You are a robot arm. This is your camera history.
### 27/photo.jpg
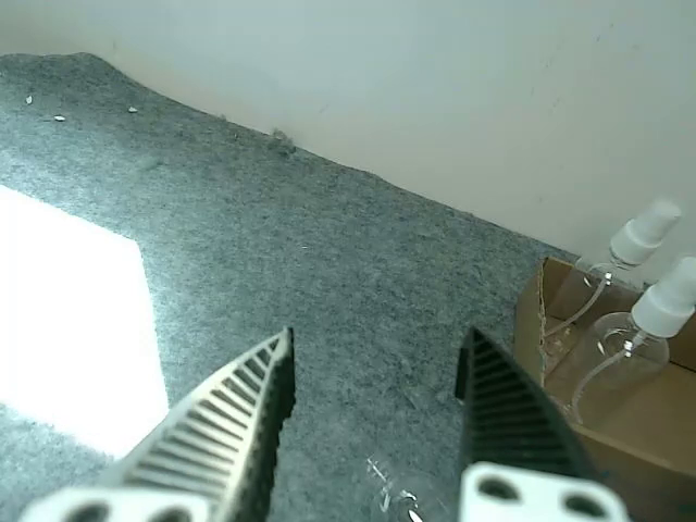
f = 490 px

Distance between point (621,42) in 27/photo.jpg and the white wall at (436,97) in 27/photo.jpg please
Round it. 0.17 m.
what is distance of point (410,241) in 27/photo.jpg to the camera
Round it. 0.50 m.
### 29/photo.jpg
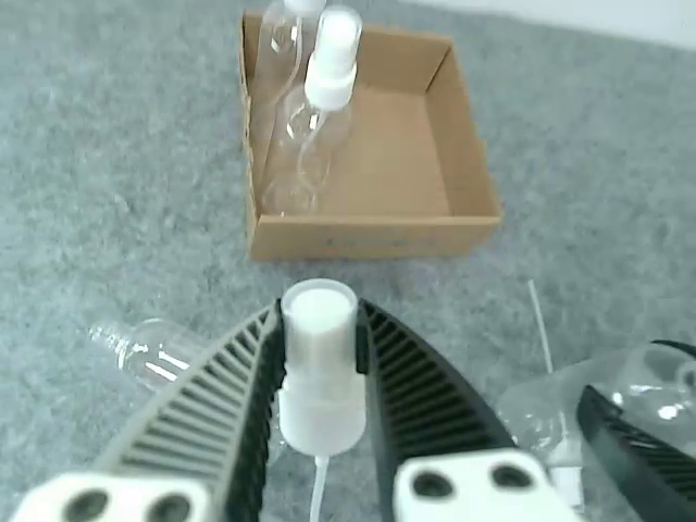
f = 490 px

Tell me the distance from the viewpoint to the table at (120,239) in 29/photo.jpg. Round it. 0.29 m.
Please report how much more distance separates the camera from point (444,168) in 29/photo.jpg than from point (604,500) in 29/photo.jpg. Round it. 0.07 m.
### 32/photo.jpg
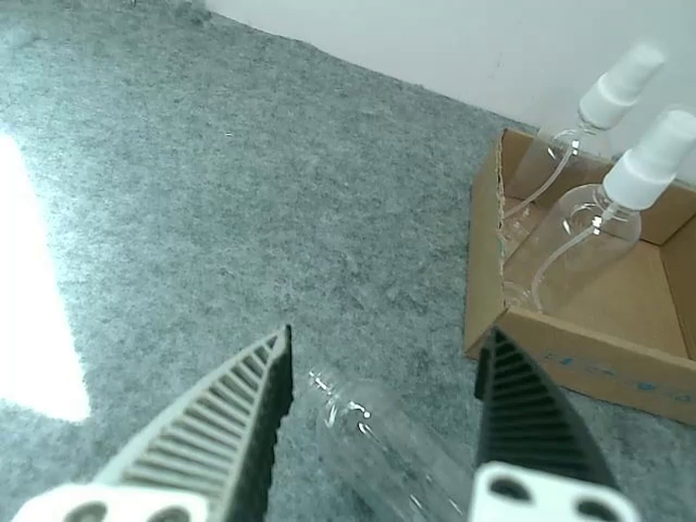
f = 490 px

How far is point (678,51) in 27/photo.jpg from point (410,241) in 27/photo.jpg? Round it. 0.29 m.
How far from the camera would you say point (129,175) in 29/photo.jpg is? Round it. 0.30 m.
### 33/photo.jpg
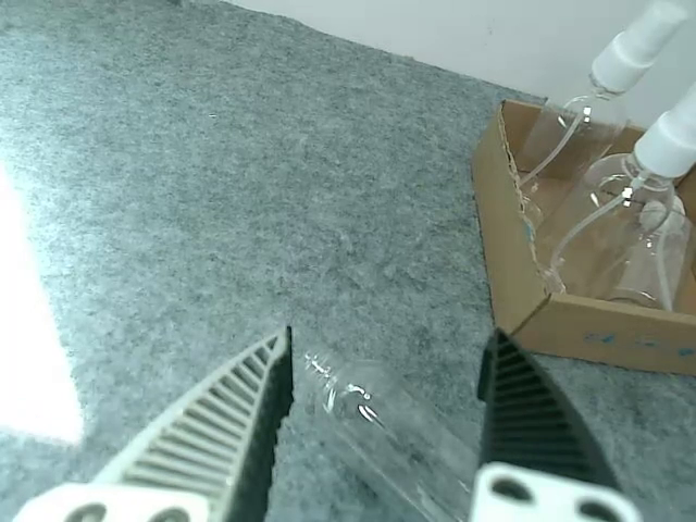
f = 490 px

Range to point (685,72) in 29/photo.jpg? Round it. 0.48 m.
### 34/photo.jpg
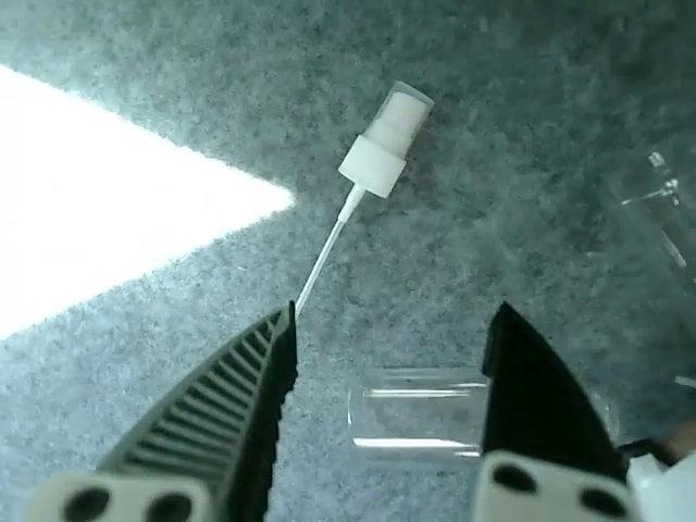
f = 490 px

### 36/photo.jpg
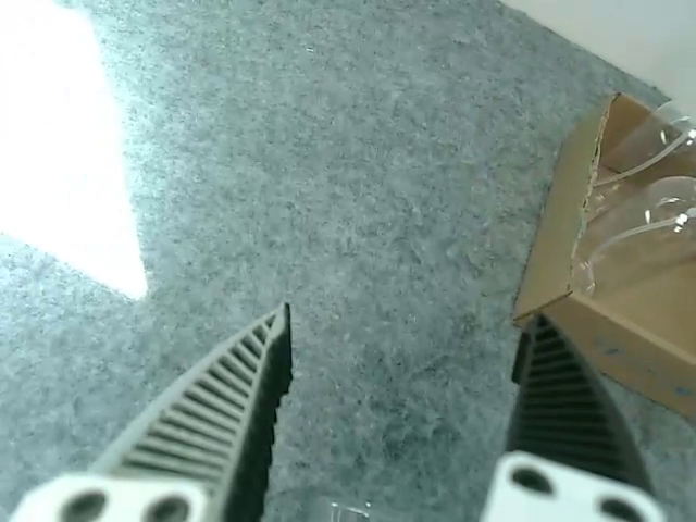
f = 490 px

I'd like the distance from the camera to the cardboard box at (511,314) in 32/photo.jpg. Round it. 0.28 m.
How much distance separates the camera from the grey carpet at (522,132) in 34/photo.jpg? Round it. 0.19 m.
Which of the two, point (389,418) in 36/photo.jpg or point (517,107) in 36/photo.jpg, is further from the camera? Point (517,107) in 36/photo.jpg.
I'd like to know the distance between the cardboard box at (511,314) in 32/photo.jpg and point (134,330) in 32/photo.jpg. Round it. 0.22 m.
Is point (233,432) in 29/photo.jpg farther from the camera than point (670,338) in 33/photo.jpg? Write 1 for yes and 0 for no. 0
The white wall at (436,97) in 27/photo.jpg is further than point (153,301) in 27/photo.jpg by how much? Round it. 0.14 m.
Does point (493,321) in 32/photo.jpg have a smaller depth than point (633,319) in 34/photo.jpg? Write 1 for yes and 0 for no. 0
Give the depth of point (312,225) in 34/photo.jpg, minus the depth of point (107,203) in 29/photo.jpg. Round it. -0.08 m.
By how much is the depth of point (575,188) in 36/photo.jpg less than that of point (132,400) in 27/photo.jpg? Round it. 0.05 m.
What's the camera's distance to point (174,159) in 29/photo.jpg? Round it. 0.32 m.
